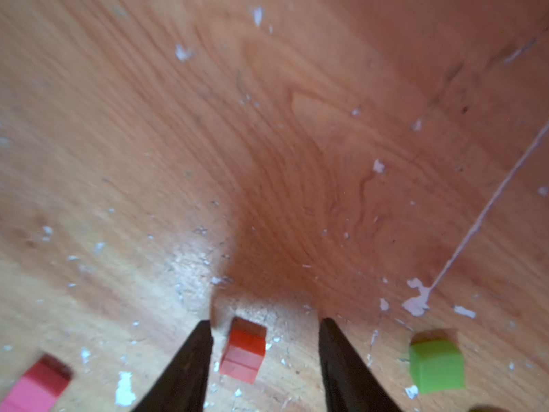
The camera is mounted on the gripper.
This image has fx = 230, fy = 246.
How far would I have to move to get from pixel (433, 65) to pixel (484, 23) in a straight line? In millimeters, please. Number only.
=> 18
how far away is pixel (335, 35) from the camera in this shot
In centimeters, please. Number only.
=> 8
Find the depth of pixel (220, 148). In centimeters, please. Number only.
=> 9
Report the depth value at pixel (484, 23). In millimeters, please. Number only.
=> 77
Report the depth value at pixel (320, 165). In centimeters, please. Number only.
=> 9
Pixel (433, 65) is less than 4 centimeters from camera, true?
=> No.
